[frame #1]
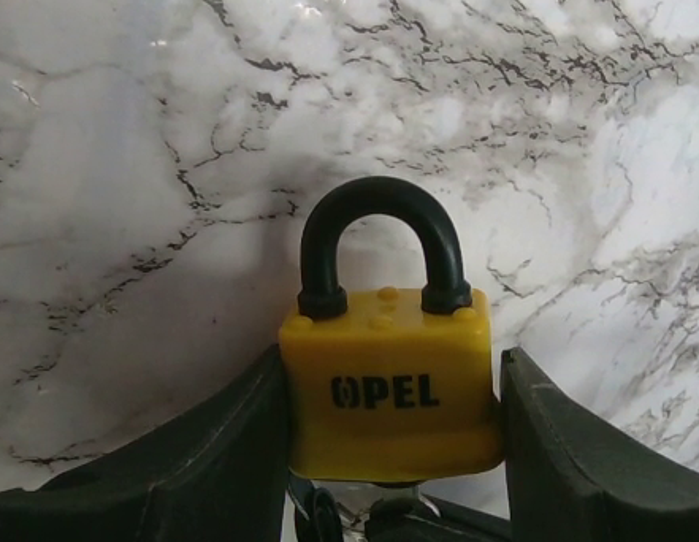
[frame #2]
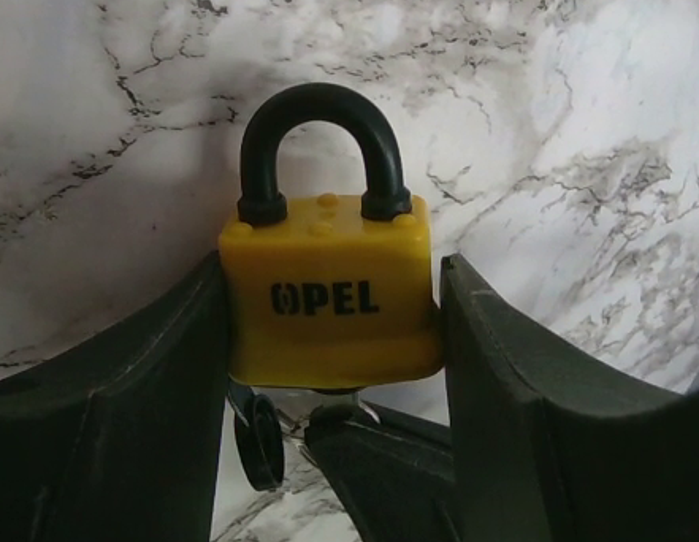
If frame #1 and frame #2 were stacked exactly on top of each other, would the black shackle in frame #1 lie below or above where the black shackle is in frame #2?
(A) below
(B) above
(A)
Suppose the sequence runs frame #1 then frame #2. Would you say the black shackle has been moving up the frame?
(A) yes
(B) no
(A)
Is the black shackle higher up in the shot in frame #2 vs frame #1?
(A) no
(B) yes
(B)
